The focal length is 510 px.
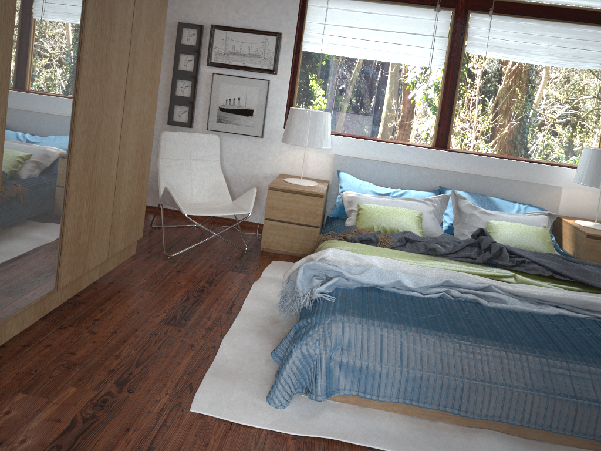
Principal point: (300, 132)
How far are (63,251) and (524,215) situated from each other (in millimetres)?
3105

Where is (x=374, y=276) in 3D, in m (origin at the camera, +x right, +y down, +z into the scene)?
(0.36, 0.71, 2.52)

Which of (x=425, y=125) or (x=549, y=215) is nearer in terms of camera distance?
(x=549, y=215)

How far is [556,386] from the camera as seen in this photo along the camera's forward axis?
198cm

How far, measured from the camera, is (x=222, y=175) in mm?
4137

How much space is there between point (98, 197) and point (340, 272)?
1239mm

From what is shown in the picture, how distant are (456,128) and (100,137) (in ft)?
9.93

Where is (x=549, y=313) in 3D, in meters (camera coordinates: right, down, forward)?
(1.22, 0.89, 2.51)

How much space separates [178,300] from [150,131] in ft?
3.22

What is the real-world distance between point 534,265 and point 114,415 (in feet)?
7.53

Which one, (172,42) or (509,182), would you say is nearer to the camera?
(509,182)

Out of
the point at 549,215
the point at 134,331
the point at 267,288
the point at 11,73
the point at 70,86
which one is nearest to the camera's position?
the point at 11,73

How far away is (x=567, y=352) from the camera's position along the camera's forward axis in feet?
6.99

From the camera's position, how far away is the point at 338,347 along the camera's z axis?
6.78ft

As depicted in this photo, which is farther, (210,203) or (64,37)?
(210,203)

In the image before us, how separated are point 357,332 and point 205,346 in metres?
0.75

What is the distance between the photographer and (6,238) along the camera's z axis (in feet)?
6.15

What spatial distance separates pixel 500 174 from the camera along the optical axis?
4.26 m

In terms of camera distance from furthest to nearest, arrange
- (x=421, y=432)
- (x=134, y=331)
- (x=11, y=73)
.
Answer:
(x=134, y=331) > (x=421, y=432) > (x=11, y=73)

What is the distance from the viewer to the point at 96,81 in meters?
2.33

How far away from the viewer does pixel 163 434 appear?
1.76 m

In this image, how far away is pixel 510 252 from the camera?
314 centimetres

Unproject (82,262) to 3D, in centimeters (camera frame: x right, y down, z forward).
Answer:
(-104, 62, 243)
